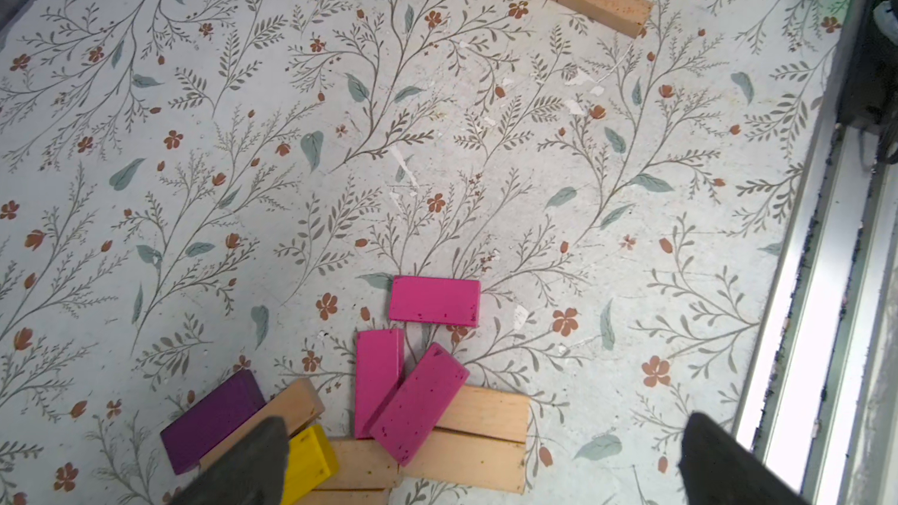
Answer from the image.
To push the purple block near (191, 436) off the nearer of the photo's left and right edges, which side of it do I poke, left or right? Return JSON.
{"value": "right"}
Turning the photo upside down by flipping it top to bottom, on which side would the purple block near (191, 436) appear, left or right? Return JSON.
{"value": "left"}
